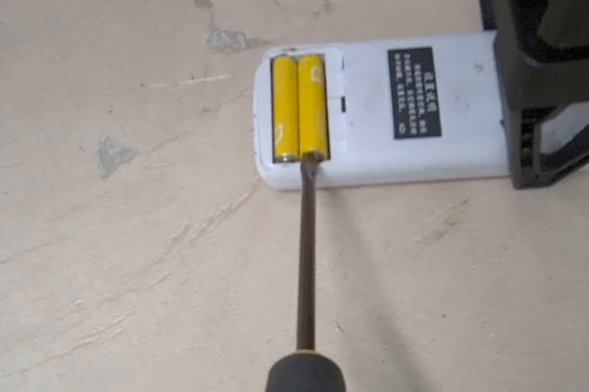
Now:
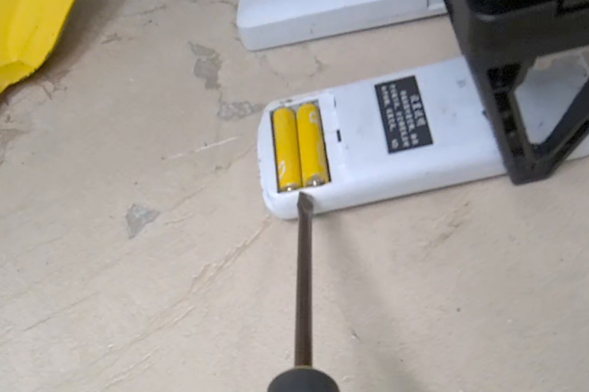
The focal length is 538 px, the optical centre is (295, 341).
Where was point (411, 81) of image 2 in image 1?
[427, 54]
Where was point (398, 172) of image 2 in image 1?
[402, 161]
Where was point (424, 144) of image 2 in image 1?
[432, 135]
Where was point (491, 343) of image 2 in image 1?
[471, 355]
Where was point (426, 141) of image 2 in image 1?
[434, 131]
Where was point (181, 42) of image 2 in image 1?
out of view
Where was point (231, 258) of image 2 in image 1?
[214, 221]
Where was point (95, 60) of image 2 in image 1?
out of view
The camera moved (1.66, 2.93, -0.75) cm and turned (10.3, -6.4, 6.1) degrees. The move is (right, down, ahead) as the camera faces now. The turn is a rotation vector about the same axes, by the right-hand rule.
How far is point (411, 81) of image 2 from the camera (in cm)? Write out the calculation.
In image 1: (427, 54)
Lens distortion: small, but non-square pixels can throw off triangulation
Estimated depth ≈ 21.5 cm
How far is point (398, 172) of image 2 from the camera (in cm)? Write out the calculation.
In image 1: (402, 161)
Lens distortion: small, but non-square pixels can throw off triangulation
Estimated depth ≈ 20.4 cm
